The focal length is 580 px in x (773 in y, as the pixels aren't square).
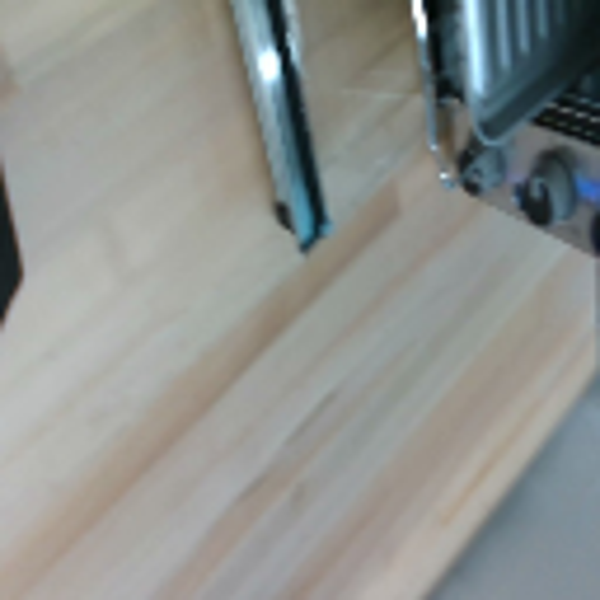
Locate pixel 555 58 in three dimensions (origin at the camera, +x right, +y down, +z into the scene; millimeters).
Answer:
(181, -128, 417)

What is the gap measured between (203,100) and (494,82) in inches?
7.77

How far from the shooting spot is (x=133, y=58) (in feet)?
1.214

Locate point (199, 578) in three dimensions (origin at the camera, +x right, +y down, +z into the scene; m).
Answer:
(-0.089, 0.184, 0.509)

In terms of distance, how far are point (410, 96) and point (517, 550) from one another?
484 mm

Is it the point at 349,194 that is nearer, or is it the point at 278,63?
the point at 278,63

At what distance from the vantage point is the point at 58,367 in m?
0.392

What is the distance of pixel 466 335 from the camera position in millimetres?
642

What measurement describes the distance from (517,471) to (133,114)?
623mm

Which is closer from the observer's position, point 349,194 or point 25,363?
point 25,363

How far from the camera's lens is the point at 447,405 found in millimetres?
654

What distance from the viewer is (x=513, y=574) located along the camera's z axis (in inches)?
29.11

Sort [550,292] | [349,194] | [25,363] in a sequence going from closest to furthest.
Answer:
[25,363], [349,194], [550,292]

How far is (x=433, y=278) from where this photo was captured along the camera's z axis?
0.587 m

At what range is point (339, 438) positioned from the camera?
1.858ft

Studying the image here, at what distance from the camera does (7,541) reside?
40.3cm

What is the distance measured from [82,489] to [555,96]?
399 millimetres

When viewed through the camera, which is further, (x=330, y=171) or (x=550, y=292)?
(x=550, y=292)

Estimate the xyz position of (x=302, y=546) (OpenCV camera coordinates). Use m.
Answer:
(0.001, 0.184, 0.575)

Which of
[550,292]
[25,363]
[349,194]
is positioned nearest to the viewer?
[25,363]

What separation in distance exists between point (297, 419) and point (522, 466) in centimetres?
40.5

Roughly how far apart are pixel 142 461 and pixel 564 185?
0.358 metres

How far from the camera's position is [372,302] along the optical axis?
54.6cm
